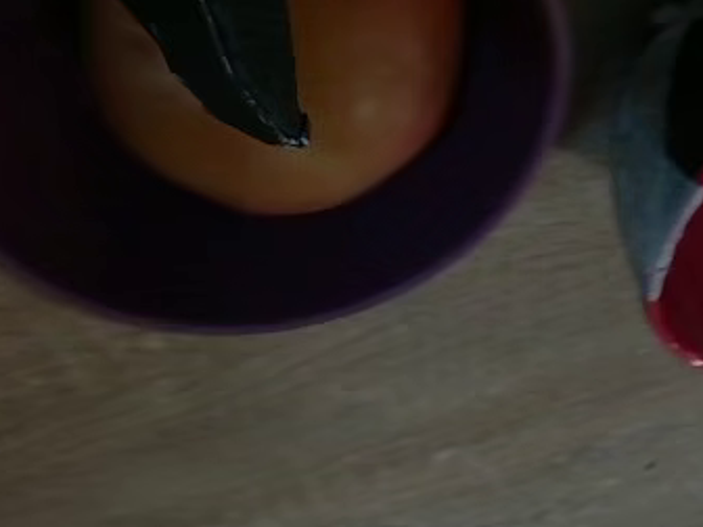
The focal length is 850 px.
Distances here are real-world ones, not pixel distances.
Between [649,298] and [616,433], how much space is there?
199mm

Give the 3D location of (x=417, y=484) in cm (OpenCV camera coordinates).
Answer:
(2.8, 9.2, 35.9)

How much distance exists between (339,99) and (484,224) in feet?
0.125

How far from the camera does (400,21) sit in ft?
0.481

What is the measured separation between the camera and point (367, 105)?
0.500ft

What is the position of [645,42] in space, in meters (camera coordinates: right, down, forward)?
(0.076, -0.057, 0.210)

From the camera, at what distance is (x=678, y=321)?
202 millimetres

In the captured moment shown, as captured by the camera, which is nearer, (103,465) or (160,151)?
(160,151)

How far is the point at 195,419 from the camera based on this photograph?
0.297 metres

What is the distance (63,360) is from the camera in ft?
0.866

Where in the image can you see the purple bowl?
(499, 174)

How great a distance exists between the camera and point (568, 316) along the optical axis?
29.7 centimetres

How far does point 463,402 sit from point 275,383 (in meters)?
0.075

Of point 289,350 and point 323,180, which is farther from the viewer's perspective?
point 289,350

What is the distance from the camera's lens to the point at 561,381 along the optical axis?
1.077 feet

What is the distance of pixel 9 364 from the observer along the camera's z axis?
261 millimetres

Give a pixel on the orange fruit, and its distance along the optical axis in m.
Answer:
(360, 36), 0.144 m

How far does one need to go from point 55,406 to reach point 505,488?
194 mm
